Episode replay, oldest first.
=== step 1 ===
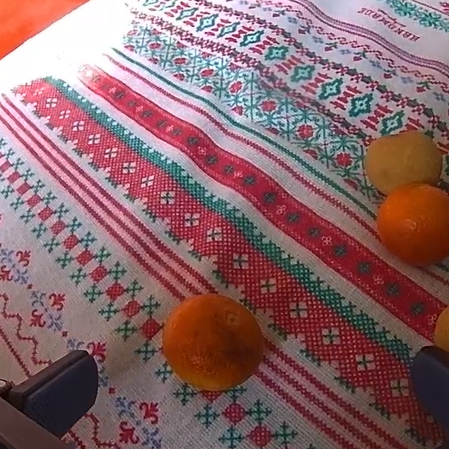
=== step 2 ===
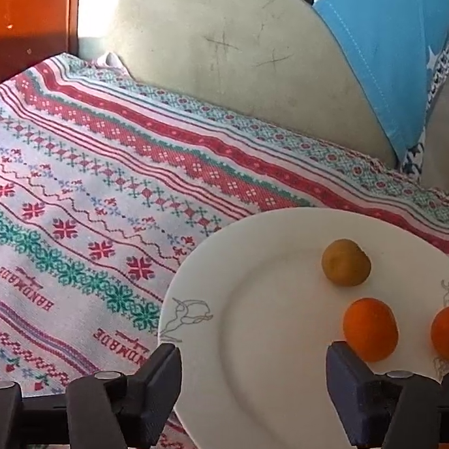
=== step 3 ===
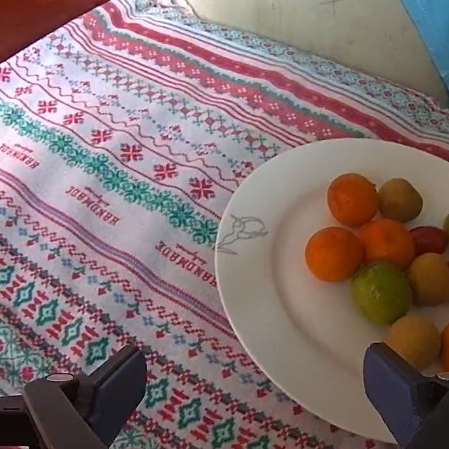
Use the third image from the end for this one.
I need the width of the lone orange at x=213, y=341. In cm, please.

3.0 centimeters.

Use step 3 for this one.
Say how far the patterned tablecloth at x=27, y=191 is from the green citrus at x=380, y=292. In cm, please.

20.9 centimeters.

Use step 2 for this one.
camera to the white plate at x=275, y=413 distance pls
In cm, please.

21.6 centimeters.

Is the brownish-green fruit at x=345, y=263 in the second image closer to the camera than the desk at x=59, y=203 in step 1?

No.

